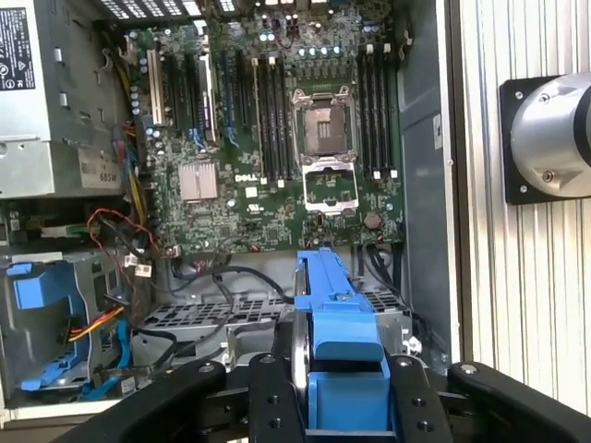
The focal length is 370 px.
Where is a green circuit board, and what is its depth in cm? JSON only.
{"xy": [278, 137], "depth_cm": 44.4}
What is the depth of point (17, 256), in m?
0.315
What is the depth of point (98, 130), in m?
0.376
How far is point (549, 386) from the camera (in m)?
0.486
